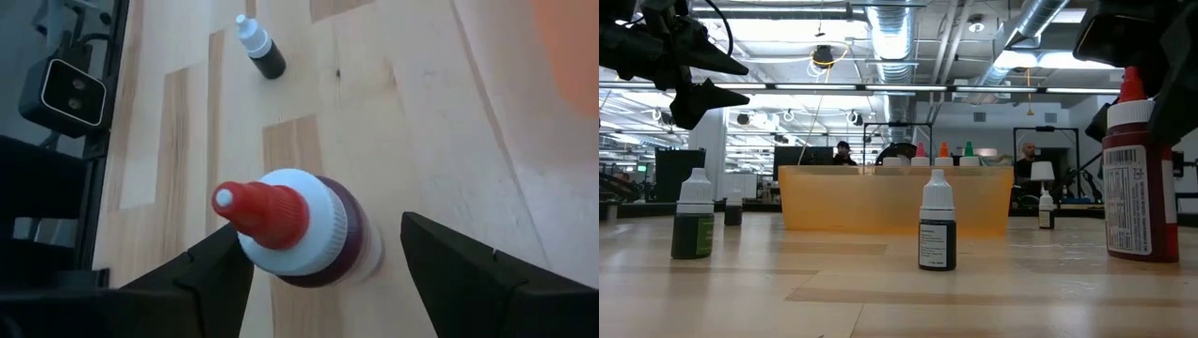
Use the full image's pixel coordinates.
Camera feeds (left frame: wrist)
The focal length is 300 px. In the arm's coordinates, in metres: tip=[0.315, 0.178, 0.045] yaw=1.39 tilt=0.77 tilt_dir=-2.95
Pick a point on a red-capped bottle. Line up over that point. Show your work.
Red-capped bottle: pixel (298, 233)
Where the gripper would land: (330, 222)
Gap right in the picture: about -0.001 m
Gap up in the picture: about -0.008 m
Picture right, in the arm's axes = (cos(yaw), sin(yaw)) = (cos(1.39), sin(1.39)) = (0.180, 0.984)
Picture up, in the arm's axes = (-sin(yaw), cos(yaw)) = (-0.984, 0.180)
Move = gap right * picture right + gap up * picture up = -0.001 * (0.180, 0.984) + (-0.008) * (-0.984, 0.180) = (0.008, -0.002) m
Target = tip + move = (0.315, 0.178) + (0.008, -0.002) = (0.323, 0.176) m
Length of the move = sqrt(0.008^2 + (-0.002)^2) = 0.008 m
Already lined up (within 0.02 m)? 0.008 < 0.02, so yes
